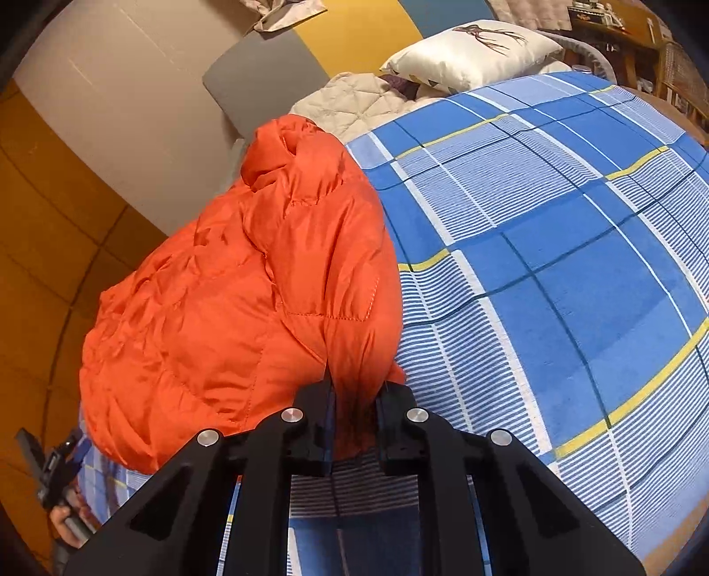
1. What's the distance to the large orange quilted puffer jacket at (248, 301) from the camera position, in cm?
13.2 cm
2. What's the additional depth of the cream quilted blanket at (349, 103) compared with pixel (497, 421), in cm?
52.0 cm
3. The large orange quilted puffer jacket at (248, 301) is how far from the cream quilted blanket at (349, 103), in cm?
75.6 cm
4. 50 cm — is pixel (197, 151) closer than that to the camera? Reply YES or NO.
NO
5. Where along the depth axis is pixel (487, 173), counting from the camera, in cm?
21.5 cm
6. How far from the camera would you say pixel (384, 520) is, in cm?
11.7 cm
